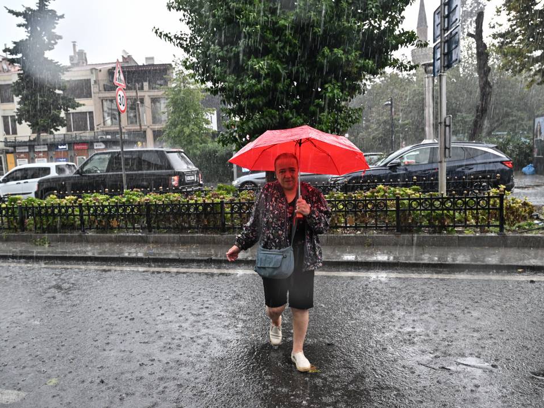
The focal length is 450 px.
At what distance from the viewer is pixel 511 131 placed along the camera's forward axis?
43.6m

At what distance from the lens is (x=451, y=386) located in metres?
3.26

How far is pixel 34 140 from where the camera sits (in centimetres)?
4533

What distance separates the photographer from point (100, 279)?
641 cm

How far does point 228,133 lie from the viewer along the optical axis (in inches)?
400

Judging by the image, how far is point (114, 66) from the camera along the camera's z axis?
48.0 meters

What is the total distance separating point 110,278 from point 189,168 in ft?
25.0

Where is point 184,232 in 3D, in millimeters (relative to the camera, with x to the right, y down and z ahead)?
(-1750, 581, 9003)

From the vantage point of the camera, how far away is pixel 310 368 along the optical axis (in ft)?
11.7

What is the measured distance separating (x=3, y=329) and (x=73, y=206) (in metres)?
5.16

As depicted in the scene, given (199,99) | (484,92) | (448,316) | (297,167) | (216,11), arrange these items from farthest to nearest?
1. (199,99)
2. (484,92)
3. (216,11)
4. (448,316)
5. (297,167)

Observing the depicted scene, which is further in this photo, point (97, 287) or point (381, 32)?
point (381, 32)

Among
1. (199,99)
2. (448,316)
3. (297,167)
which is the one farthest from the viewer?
(199,99)

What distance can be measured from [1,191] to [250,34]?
46.8 ft

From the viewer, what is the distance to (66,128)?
156ft

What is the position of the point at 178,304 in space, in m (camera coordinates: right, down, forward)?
(-1.08, 1.16, 5.19)

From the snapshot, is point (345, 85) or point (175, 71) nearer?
point (345, 85)

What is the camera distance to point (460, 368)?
3.53 m

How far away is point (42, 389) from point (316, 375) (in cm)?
207

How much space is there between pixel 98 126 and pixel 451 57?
44.1 meters

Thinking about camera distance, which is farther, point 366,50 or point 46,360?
point 366,50

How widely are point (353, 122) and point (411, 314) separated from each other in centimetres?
629

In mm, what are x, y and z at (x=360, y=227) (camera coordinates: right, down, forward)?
(1608, 431, 8161)
